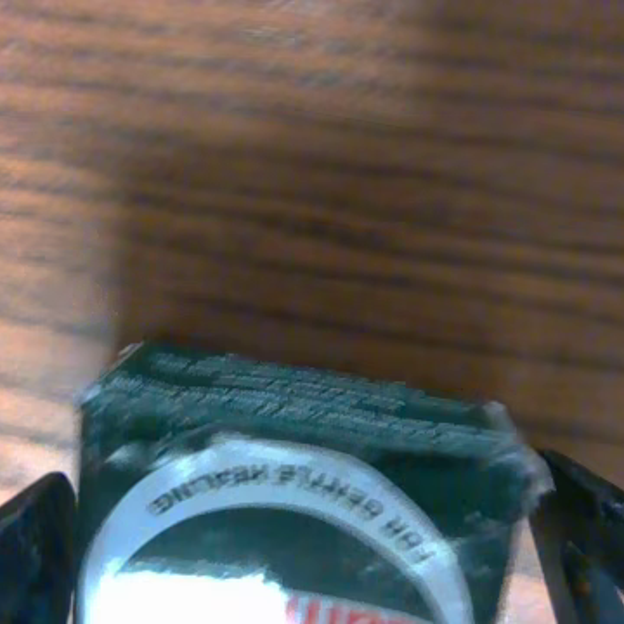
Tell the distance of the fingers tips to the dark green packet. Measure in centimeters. 2.5 centimetres
